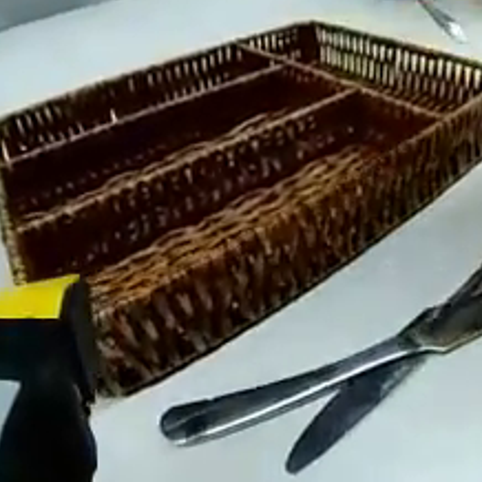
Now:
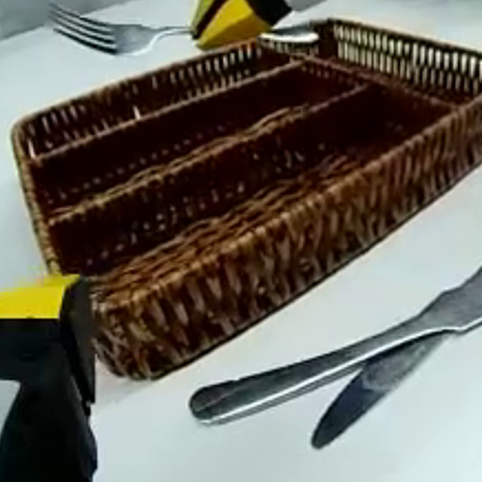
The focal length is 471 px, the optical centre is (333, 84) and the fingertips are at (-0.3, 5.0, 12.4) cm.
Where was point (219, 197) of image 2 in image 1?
[194, 206]
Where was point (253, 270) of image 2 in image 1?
[225, 285]
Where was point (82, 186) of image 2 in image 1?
[54, 191]
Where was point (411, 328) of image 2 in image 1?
[391, 347]
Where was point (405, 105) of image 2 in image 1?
[387, 113]
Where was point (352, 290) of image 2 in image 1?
[329, 307]
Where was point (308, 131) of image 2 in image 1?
[286, 139]
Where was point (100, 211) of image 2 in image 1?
[71, 218]
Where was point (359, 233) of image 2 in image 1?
[337, 246]
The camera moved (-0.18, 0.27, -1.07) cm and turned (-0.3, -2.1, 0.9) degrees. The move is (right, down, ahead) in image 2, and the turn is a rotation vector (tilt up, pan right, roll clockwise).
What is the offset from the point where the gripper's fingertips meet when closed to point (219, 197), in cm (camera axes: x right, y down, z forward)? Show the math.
Same point in image 1: (194, 206)
Lens distortion: too large to triangulate
Depth by eye ≈ 28.1 cm
Right of the camera ≈ -7.1 cm
Down from the camera ≈ 7.0 cm
From the fingertips = (right, down, depth) - fingertips = (-7.1, 7.0, 28.1) - (-0.3, 5.0, 12.4) = (-6.8, 2.0, 15.7) cm
Between the fingers? no
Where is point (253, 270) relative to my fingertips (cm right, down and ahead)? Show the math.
Same point in image 1: (225, 285)
Lens distortion: too large to triangulate
Depth by eye ≈ 20.1 cm
Right of the camera ≈ -3.7 cm
Down from the camera ≈ 8.5 cm
From the fingertips = (right, down, depth) - fingertips = (-3.7, 8.5, 20.1) - (-0.3, 5.0, 12.4) = (-3.4, 3.5, 7.7) cm
Between the fingers? no
